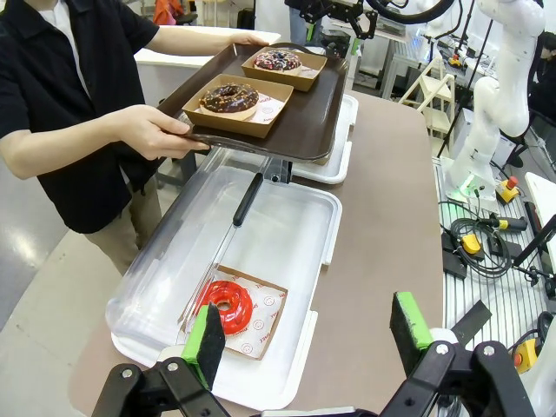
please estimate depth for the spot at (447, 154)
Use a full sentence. From where the picture was taken, the spot at (447, 154) is about 2.025 m away.
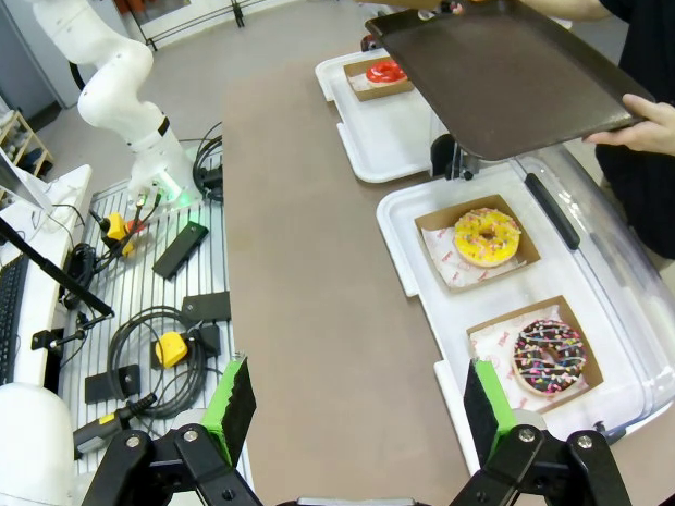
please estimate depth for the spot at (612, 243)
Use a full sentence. From where the picture was taken, the spot at (612, 243) is about 0.492 m away.
